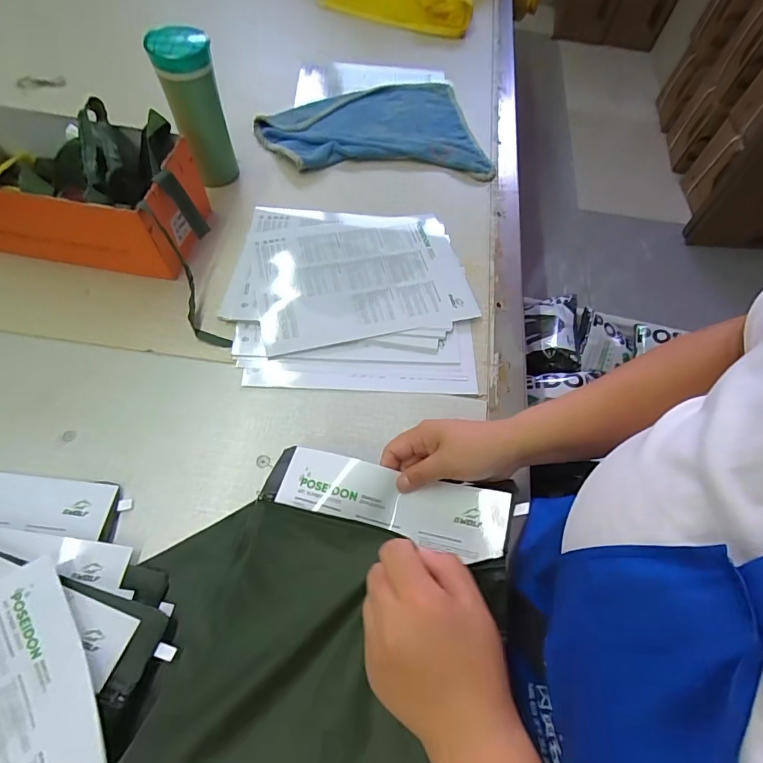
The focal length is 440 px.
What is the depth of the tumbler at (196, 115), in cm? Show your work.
Edges: (168, 25), (233, 182)
Actual size ≈ 23.2 cm
Apparent size = √((233 − 168)² + (182 − 25)²) = 170 px
Distance from the camera = focal length × actual size ÷ apparent size = 440 × 23.2 ÷ 170 = 60.0 cm
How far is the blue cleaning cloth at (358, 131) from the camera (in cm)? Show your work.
Edges: (253, 128), (476, 141)
Actual size ≈ 39.4 cm
Apparent size = √((476 − 253)² + (141 − 128)²) = 223 px
Distance from the camera = focal length × actual size ÷ apparent size = 440 × 39.4 ÷ 223 = 77.7 cm
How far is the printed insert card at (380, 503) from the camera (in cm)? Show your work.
Edges: (280, 482), (507, 532)
Actual size ≈ 20.8 cm
Apparent size = √((507 − 280)² + (532 − 482)²) = 232 px
Distance from the camera = focal length × actual size ÷ apparent size = 440 × 20.8 ÷ 232 = 39.4 cm
